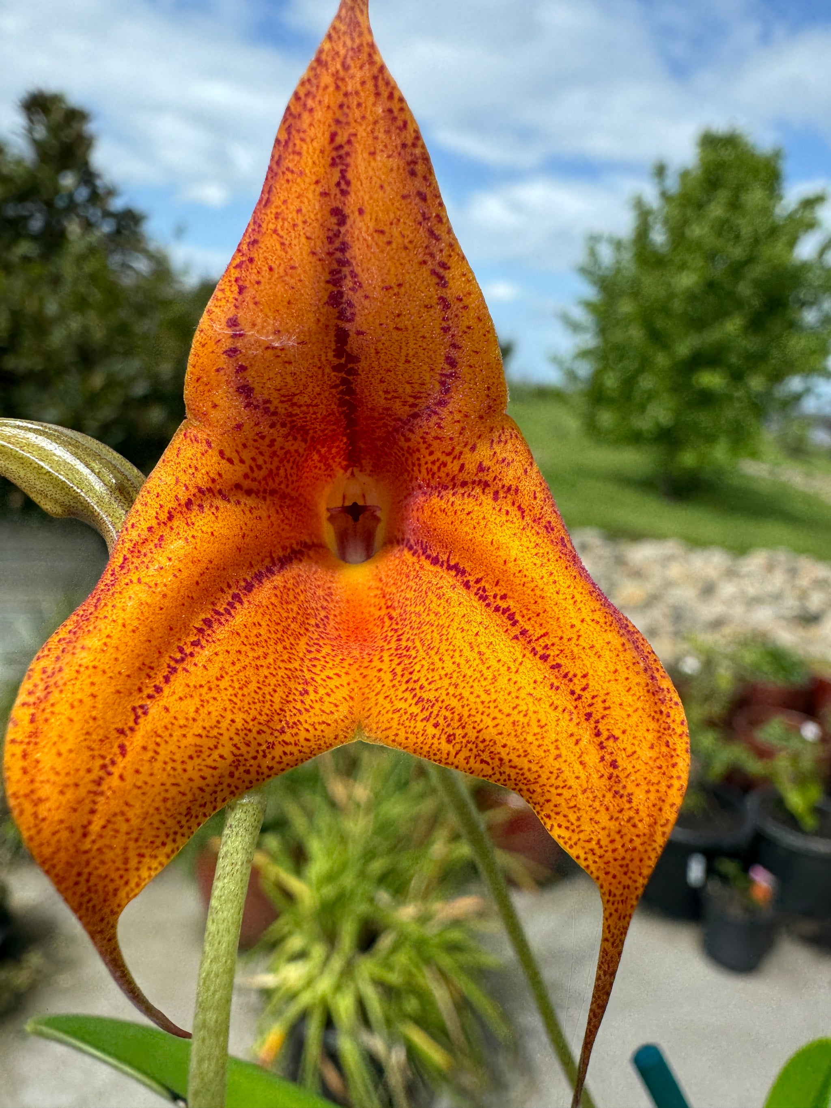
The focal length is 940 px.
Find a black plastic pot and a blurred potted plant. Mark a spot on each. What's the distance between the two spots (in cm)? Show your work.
Black plastic pot: at (698, 853), depth ≈ 100.8 cm
Blurred potted plant: at (705, 790), depth ≈ 110.8 cm
Difference in the image plane ≈ 5.7 cm
Depth difference = 110.8 − 100.8 = 10.0 cm
Total distance = √(difference in the image plane² + depth difference²) = √(5.7² + 10.0²) = 11.5 cm
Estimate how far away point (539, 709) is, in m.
0.224
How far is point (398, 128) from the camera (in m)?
0.225
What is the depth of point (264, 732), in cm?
22.7
